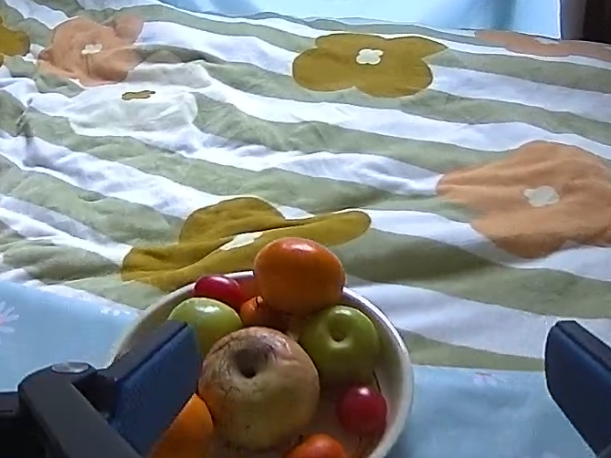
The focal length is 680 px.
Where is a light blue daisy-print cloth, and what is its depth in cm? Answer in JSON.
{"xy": [486, 443], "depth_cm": 39.8}
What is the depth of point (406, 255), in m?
0.794
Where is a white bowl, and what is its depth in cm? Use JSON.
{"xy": [395, 369], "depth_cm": 41.3}
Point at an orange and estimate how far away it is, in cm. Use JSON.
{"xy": [299, 274], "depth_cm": 42.7}
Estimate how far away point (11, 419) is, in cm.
8.1
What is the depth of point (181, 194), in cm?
93.7
